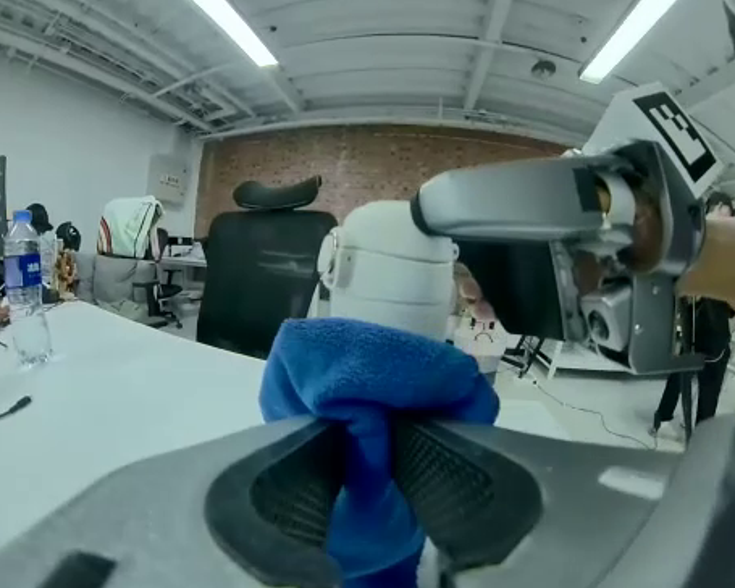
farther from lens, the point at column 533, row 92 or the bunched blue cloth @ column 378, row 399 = The point at column 533, row 92.
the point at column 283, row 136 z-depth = 274 cm.
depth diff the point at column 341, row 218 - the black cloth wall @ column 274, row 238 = No black cloth wall visible.
